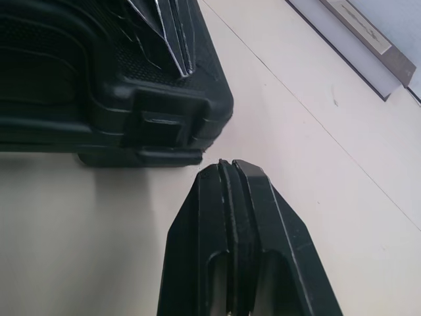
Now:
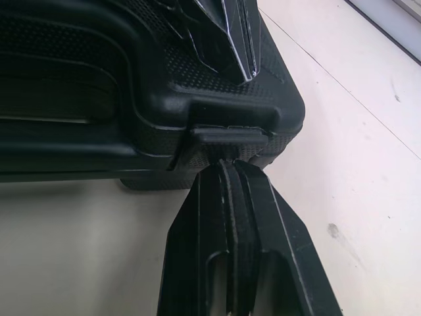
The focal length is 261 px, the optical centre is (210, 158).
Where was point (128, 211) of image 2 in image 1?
[85, 183]
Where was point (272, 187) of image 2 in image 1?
on the gripper
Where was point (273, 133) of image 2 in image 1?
[205, 119]
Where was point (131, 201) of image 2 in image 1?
[88, 175]
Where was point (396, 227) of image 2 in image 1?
[324, 209]
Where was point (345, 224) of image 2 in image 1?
hidden
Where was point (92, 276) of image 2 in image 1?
[50, 234]
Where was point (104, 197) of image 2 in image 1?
[63, 171]
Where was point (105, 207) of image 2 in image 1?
[64, 179]
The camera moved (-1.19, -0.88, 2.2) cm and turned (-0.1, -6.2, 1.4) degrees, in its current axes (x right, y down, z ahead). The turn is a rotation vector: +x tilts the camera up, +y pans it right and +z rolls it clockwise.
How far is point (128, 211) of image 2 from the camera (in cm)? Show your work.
Match in image 1: (85, 183)
Lens distortion: small
With the camera's turn undone = (85, 183) rotated by (0.1, 6.2, -1.4) degrees = (119, 184)
Parallax in y = 184 - 211 = -27 px
Pixels from centre = 184 - 158 = 26 px
Depth = (focal length × move down - pixels from centre × move ahead) / parallax = (261 × (-0.88) - 26 × 2.2) / (-27) = (-229.68 - 57.2) / (-27) = -286.88 / (-27) = 10.6 cm
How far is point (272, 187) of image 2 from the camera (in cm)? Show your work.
Match in image 1: it moves with the camera, so can't triangulate
Estimated depth ≈ 7.8 cm
